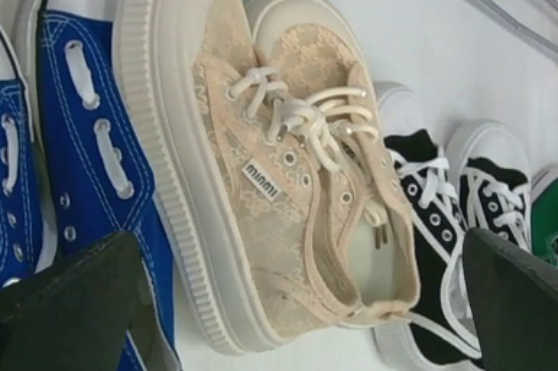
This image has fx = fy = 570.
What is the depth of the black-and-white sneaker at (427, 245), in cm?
47.5
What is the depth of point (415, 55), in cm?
56.0
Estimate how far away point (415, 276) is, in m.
0.379
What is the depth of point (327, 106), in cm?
37.3
